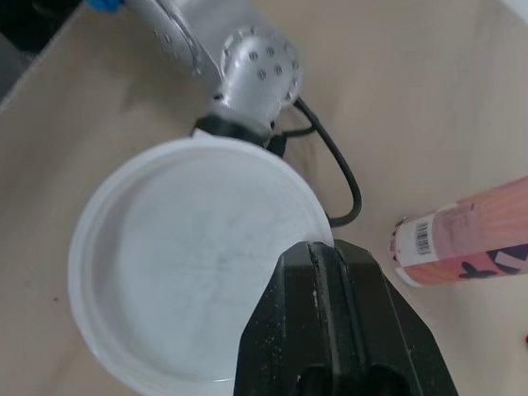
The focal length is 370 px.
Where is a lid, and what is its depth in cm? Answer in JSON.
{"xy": [193, 274], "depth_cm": 10.5}
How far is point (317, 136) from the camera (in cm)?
32.0
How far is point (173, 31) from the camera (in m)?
0.222
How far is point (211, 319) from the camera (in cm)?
10.4
